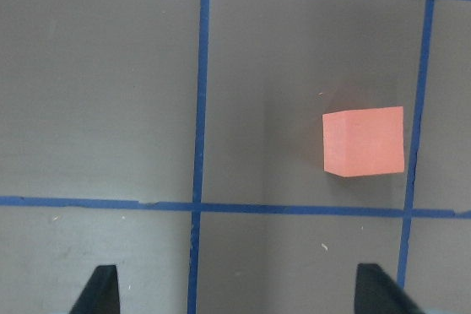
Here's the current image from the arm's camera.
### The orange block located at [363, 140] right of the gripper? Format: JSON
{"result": true}

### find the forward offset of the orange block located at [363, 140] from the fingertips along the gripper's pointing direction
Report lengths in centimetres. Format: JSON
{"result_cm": 23.2}

